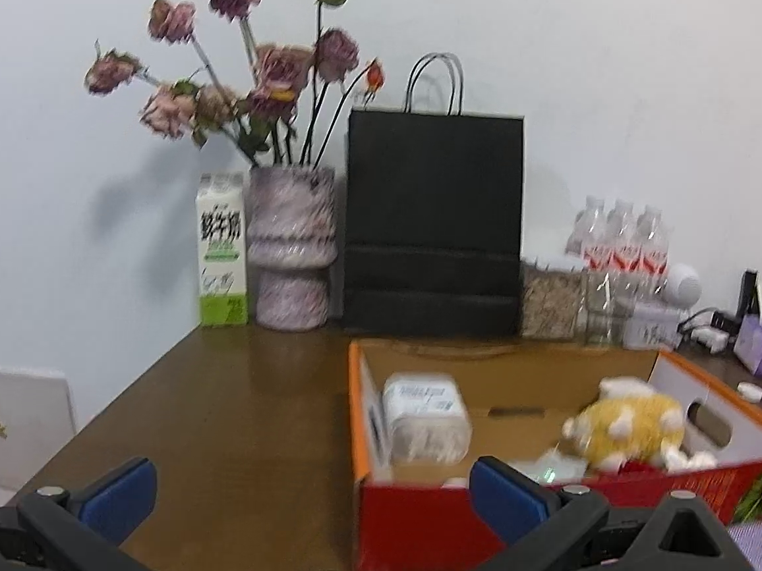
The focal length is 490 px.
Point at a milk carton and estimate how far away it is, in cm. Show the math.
Pixel: (220, 197)
Opposite edges: (197, 250), (244, 248)
Size in pixels = sqrt((244 - 197)^2 + (250 - 248)^2) = 47 px
True size: about 7.1 cm
Distance = focal length * true size / size in pixels = 490 * 7.1 / 47 = 74.0 cm
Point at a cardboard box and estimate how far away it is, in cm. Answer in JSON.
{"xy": [418, 530], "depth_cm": 23.1}
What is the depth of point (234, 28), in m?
0.707
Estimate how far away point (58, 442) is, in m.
0.984
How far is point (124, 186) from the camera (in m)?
0.810
